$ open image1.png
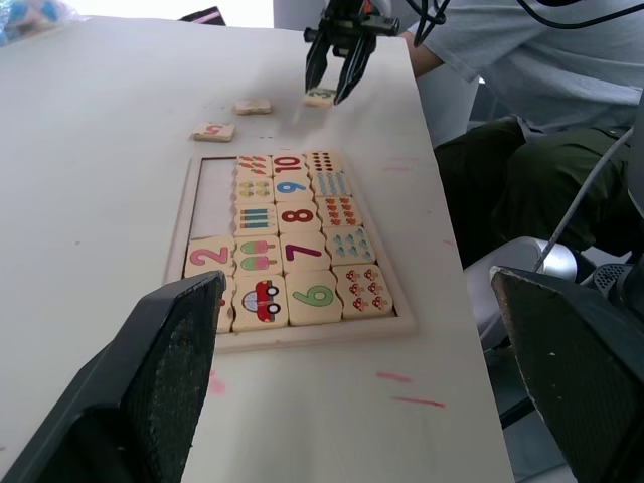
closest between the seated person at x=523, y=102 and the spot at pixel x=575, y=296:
the spot at pixel x=575, y=296
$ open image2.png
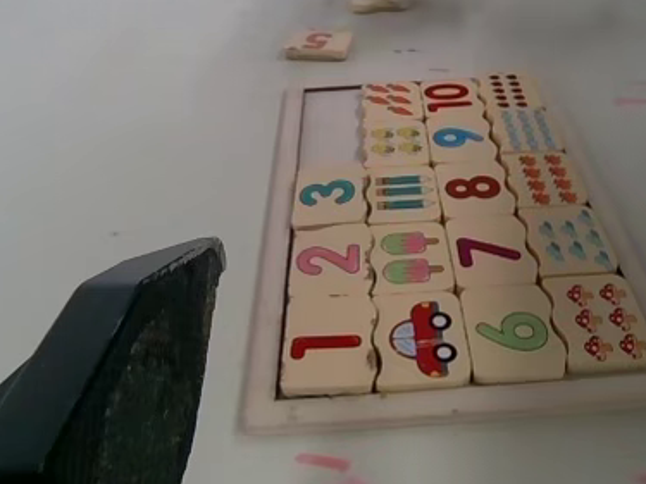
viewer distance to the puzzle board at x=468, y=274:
23.0 cm
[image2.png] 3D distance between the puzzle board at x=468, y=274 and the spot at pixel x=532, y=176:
6.3 cm
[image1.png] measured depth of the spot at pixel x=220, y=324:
19.9 cm
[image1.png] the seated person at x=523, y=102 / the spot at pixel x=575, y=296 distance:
90.1 cm
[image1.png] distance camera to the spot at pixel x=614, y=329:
6.6 cm
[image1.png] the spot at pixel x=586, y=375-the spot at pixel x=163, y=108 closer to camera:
the spot at pixel x=586, y=375
